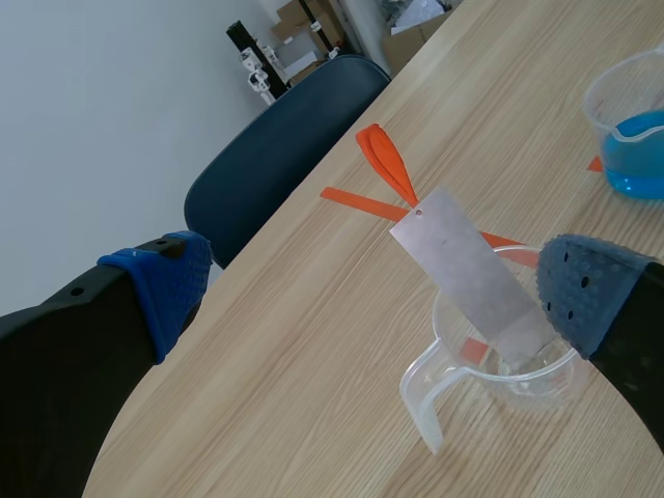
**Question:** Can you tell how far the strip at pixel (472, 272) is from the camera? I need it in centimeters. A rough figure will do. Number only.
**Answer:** 28

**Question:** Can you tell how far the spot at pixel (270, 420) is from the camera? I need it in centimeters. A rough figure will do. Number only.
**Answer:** 40

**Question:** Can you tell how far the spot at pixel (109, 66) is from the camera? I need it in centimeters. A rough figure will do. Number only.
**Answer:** 124

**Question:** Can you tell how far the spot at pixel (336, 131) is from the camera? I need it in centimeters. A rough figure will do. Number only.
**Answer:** 71

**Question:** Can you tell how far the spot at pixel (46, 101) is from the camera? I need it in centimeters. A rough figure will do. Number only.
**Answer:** 105

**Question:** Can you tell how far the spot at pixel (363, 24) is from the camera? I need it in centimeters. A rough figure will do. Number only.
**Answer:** 215

